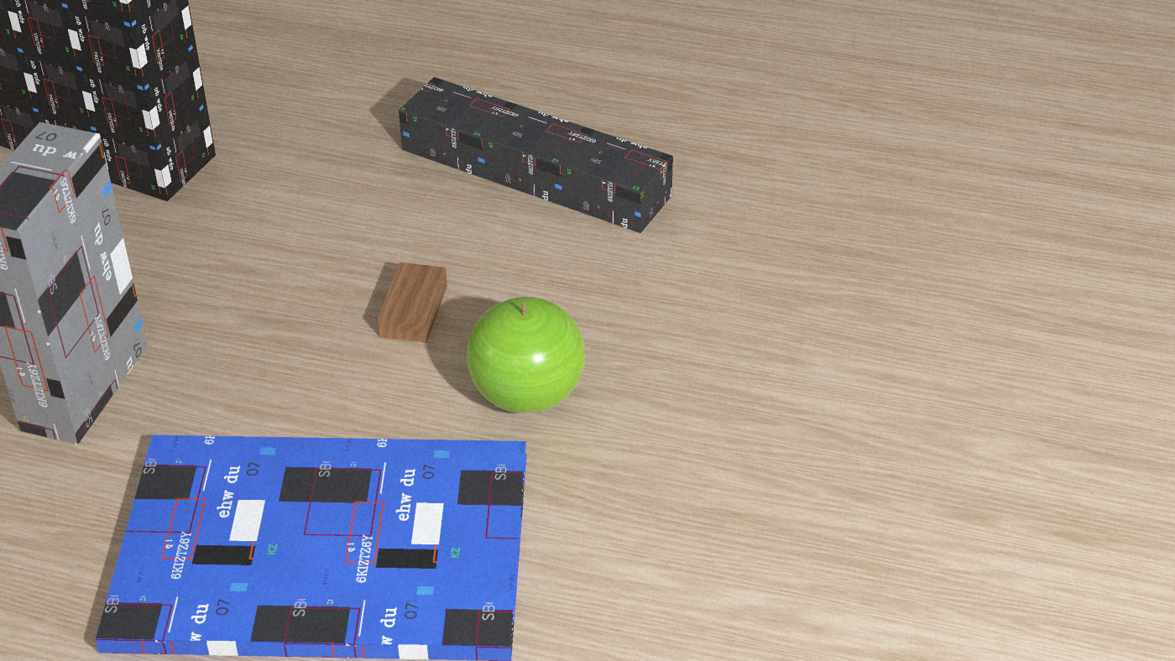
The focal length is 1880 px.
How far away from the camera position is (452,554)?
3.515 feet

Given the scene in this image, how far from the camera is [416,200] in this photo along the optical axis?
1.33 m

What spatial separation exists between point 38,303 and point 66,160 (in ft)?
0.28

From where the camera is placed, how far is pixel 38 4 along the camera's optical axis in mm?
1256

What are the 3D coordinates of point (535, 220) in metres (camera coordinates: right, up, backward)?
(-0.036, 0.077, -1.310)

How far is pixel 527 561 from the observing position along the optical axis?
108.3 cm

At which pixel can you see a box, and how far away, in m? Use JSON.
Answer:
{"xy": [63, 284], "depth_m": 1.096}

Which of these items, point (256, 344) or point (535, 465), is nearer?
point (535, 465)

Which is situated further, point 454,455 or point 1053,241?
point 1053,241

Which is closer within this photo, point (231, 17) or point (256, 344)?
point (256, 344)

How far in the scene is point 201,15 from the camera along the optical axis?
4.927 ft

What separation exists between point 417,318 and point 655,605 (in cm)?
26.8

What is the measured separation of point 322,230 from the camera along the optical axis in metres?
1.30

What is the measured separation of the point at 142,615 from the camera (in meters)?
1.04

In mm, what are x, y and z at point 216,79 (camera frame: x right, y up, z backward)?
(-284, 192, -1437)

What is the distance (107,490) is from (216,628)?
142 mm

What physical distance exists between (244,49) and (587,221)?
13.48 inches

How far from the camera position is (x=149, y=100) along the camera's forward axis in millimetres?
1270
